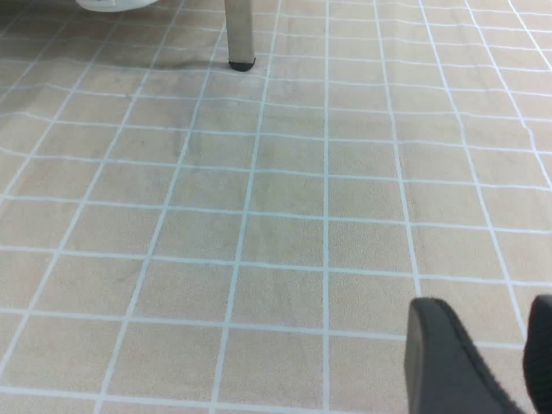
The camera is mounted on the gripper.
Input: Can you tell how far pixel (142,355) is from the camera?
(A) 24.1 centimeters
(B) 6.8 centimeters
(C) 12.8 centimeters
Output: (A) 24.1 centimeters
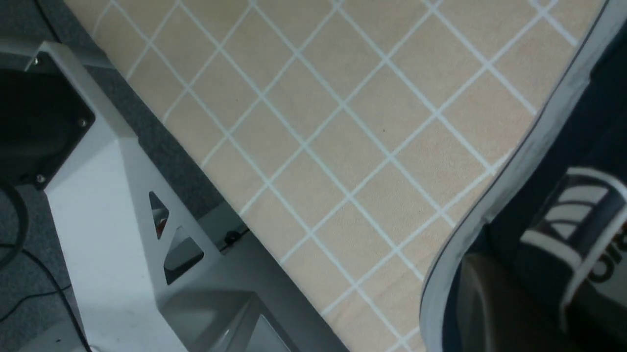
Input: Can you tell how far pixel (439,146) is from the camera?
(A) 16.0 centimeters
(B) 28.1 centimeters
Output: (B) 28.1 centimeters
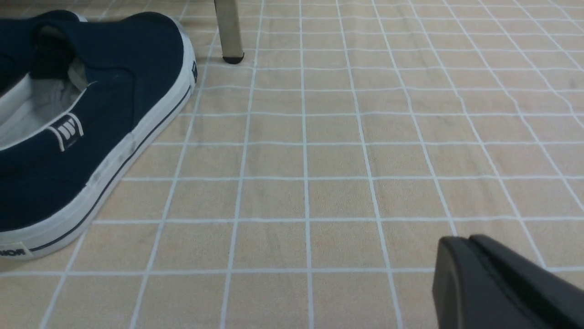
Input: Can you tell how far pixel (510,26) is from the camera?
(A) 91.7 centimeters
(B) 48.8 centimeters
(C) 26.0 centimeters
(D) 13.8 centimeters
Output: (B) 48.8 centimeters
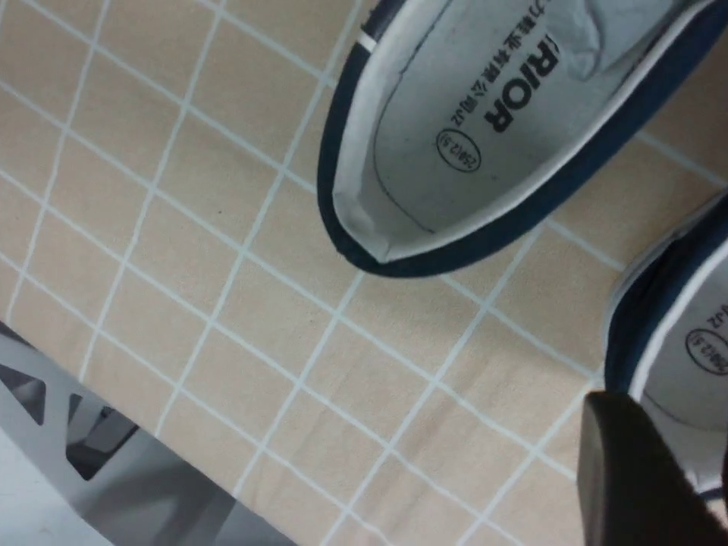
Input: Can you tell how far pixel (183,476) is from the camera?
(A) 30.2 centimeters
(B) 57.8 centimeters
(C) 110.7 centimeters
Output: (B) 57.8 centimeters
